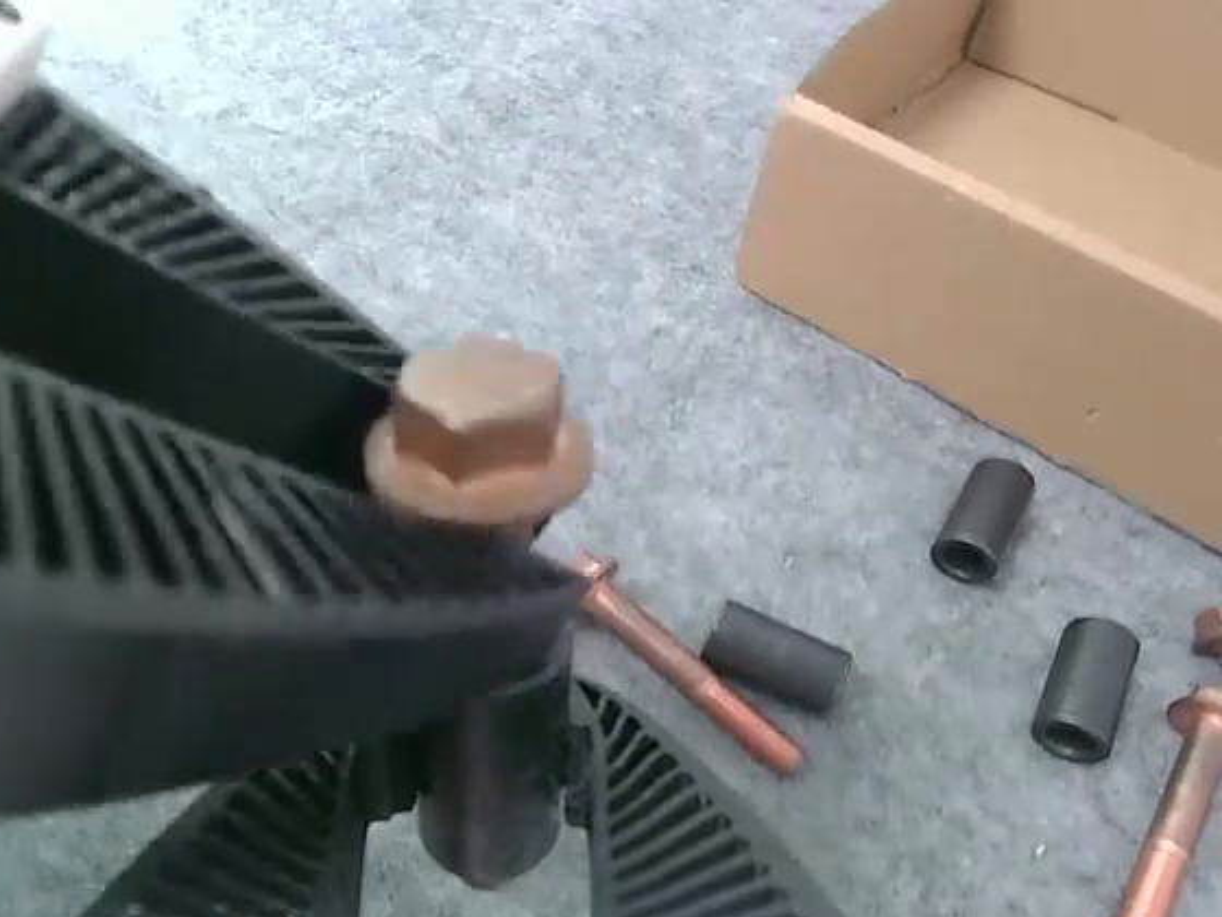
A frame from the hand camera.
depth reading for the upright black sleeve = 11cm
distance from camera to the bolt = 7cm
